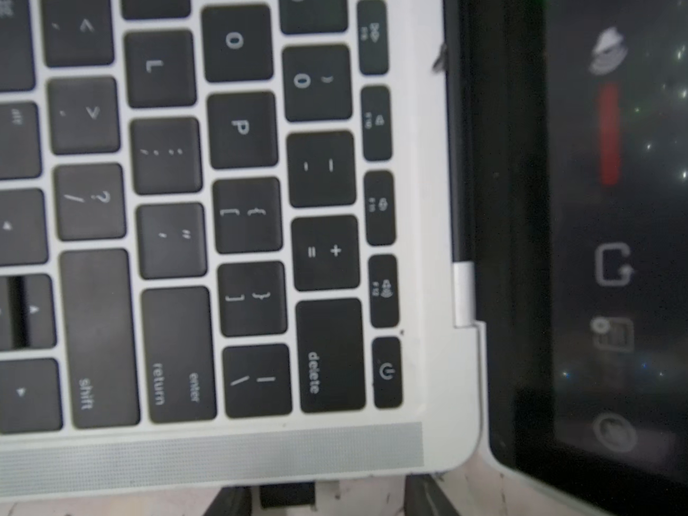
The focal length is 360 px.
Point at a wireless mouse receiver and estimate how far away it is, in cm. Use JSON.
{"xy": [287, 495], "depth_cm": 9.1}
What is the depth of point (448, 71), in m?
0.09
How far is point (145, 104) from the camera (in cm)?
8.5
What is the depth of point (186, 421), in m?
0.09
